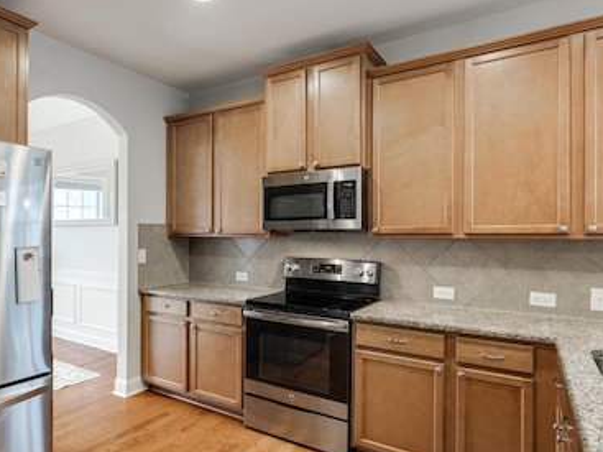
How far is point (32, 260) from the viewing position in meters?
1.85

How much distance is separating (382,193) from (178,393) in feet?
7.32

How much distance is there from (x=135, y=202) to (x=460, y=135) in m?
2.47

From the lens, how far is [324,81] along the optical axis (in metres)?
3.02

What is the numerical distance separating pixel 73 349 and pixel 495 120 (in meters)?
4.77

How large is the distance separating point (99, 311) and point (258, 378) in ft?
9.27

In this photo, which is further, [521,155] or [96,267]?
[96,267]

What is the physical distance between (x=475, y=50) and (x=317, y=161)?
3.59 ft

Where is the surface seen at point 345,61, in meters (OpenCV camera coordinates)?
(0.26, -1.06, 2.95)

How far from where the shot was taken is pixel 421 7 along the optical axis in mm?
2754

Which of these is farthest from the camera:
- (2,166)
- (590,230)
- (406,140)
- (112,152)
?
(112,152)

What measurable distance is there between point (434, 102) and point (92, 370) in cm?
381

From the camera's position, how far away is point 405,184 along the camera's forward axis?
286 cm

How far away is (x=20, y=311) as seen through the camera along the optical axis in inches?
71.2

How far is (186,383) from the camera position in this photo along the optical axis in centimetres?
332

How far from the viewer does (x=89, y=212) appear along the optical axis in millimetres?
4913

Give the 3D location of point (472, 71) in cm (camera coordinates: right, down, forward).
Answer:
(94, -88, 269)

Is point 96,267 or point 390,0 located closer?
point 390,0

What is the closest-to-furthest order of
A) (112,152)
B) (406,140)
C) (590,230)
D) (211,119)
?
(590,230)
(406,140)
(211,119)
(112,152)

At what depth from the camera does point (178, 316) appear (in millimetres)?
3377

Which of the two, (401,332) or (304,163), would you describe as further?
(304,163)

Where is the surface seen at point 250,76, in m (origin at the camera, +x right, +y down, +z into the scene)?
(-0.47, -1.28, 3.77)

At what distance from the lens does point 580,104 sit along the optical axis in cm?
245
